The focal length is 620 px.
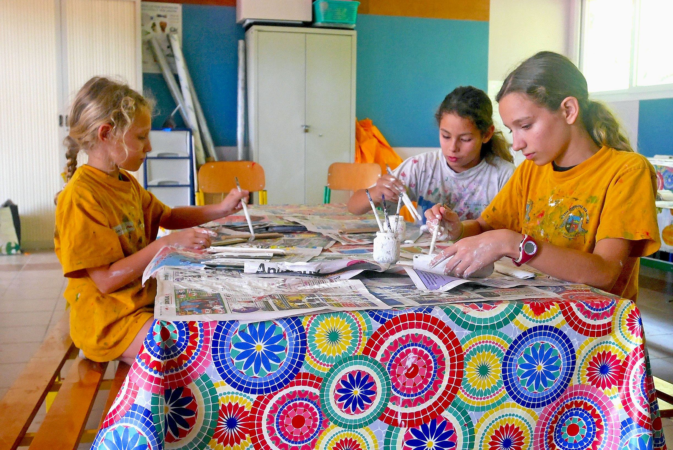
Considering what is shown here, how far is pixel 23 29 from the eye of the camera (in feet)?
16.5

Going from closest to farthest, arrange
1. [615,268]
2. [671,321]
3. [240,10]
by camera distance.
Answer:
1. [615,268]
2. [671,321]
3. [240,10]

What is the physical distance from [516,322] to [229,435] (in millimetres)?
506

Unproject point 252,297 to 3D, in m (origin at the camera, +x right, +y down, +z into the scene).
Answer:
(-0.15, 0.13, 1.11)

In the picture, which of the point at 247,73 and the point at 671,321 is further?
the point at 247,73

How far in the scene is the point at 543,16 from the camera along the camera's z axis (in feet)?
24.0

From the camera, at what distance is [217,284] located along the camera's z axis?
47.6 inches

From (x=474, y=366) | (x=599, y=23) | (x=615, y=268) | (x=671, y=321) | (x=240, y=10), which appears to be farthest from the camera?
(x=599, y=23)

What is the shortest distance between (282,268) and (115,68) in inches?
176

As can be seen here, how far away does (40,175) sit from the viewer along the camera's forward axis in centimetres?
521

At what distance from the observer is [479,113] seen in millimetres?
2154

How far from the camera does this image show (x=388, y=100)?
6.26 m

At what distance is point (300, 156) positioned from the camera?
18.3 feet

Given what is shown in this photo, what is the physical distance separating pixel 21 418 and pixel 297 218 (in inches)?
46.4

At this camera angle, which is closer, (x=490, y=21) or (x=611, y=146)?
(x=611, y=146)

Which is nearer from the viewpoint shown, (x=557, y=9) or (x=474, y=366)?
(x=474, y=366)

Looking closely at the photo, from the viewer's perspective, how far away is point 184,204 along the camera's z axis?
5.34 metres

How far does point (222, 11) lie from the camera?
5.70 metres

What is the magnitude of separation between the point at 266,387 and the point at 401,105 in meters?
5.59

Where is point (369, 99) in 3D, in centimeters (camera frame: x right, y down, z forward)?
(33, -126, 620)

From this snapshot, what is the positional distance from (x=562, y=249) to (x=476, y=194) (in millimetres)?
1074

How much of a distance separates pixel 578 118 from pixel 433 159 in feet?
2.94

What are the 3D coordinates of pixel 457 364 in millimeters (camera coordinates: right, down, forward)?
(199, 230, 1018)
